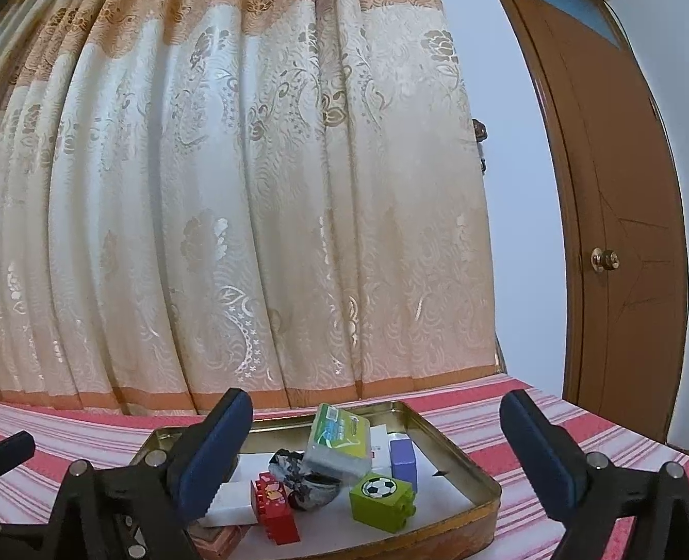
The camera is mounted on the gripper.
(1) Farther one, pixel (266, 67) or pixel (337, 436)? Use a full sentence.
Solution: Measured from the camera, the farther of pixel (266, 67) and pixel (337, 436) is pixel (266, 67).
(2) Farther one, pixel (354, 61) or pixel (520, 415)? Use a full sentence.
Solution: Measured from the camera, the farther of pixel (354, 61) and pixel (520, 415) is pixel (354, 61).
(3) Farther one, pixel (173, 88) or pixel (633, 178)? Use a full sentence.
Solution: Measured from the camera, the farther of pixel (173, 88) and pixel (633, 178) is pixel (633, 178).
(4) Tell me how far into the scene pixel (518, 72) sits, measured from the camera. Use a full sentence.
Solution: From the viewpoint of this photo, pixel (518, 72) is 58.4 cm away.
(5) Please compute the straight-line distance between pixel (266, 67) and pixel (633, 178). Use a full sentence.
Solution: The segment joining pixel (266, 67) and pixel (633, 178) has a length of 101.3 cm.
(6) How long would a straight line from pixel (354, 61) to pixel (337, 436) be? Use a full sentence.
Solution: Pixel (354, 61) and pixel (337, 436) sit about 49.1 cm from each other.
